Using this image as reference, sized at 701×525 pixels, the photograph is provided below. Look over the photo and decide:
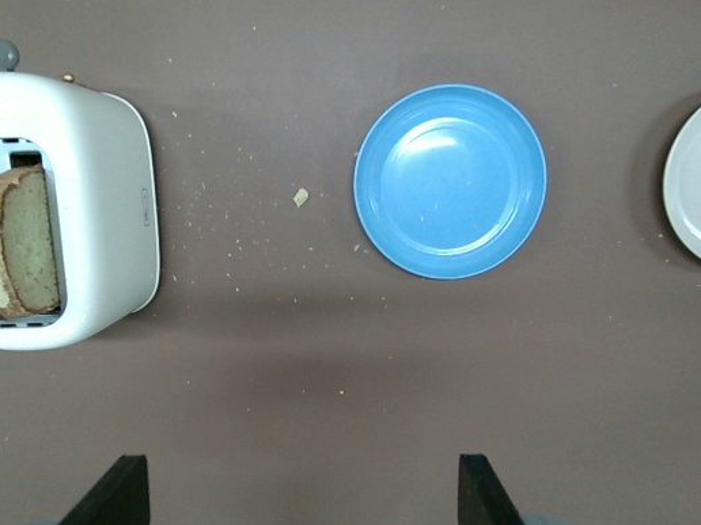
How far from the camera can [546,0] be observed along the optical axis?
53.8 cm

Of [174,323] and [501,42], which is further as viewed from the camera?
[174,323]

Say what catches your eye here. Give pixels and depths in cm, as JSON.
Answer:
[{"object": "white toaster", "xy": [103, 208], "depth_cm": 43.1}, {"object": "blue plate", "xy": [450, 181], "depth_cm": 55.6}]

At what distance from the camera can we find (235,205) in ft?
1.85

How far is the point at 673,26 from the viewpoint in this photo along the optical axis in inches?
21.40

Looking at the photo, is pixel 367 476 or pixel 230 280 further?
pixel 367 476

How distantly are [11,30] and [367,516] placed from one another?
0.67m

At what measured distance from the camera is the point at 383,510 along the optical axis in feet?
2.06

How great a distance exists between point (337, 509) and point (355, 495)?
0.091ft

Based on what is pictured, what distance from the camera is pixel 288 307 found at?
585mm

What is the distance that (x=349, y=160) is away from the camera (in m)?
0.56

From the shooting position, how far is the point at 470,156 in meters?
0.55

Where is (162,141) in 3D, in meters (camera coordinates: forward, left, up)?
(0.553, 0.199, 0.128)

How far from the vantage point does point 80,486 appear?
2.023ft

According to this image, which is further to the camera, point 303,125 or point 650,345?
point 650,345

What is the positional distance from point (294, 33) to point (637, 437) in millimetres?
595

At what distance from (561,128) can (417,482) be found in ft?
1.42

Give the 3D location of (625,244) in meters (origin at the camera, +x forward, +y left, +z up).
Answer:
(0.578, -0.300, 0.019)
